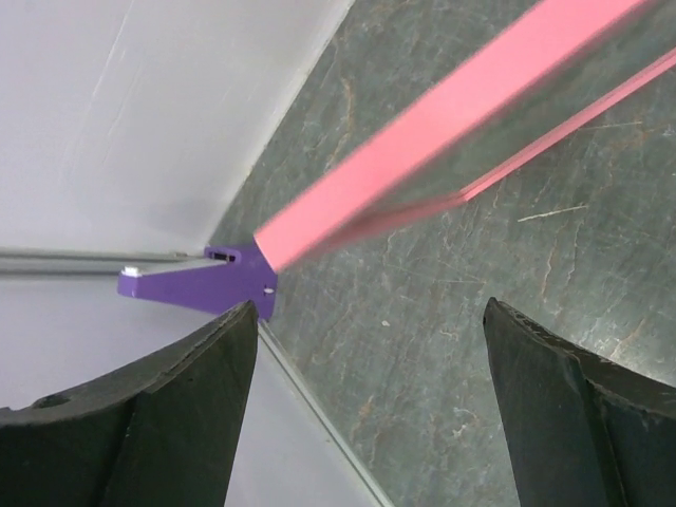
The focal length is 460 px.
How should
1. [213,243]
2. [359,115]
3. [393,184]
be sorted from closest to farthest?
[393,184] → [359,115] → [213,243]

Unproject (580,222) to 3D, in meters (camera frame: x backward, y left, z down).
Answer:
(-0.430, -0.239, -0.031)

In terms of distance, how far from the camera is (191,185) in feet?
2.279

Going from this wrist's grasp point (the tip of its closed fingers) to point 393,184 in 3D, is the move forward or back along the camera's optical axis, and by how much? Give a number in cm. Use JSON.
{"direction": "forward", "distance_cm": 4.0}

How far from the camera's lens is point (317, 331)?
2.053 ft

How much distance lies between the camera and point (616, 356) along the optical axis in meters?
0.405

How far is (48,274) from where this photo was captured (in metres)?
0.623

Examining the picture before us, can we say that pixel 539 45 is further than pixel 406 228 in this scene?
No

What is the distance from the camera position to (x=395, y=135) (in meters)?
0.183

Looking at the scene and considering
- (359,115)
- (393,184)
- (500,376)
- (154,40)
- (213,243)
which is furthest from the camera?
(213,243)

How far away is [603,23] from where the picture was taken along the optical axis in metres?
0.145

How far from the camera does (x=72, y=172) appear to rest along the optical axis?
1.905 ft

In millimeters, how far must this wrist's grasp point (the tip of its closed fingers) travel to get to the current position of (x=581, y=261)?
359

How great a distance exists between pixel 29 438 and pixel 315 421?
2.012 ft

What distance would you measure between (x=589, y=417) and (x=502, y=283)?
16.61 inches

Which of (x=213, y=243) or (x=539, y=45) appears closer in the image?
(x=539, y=45)

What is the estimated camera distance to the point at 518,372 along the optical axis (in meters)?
0.112

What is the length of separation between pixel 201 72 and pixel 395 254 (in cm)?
33.2

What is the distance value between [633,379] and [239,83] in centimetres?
62.9

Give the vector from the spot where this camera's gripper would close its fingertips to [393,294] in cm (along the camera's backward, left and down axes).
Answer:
(-40.6, -5.7, 3.1)

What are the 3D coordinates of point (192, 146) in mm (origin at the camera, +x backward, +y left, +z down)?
(-651, 198, -148)

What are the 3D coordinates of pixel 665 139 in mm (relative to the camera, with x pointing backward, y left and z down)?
(-388, -298, -103)

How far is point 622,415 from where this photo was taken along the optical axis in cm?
6.4

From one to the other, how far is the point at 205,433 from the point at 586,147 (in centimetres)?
44.9

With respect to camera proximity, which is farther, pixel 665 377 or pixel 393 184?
pixel 665 377

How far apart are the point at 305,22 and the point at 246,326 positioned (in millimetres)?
585

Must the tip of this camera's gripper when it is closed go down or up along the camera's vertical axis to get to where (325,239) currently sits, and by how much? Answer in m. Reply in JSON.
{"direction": "up", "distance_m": 0.025}
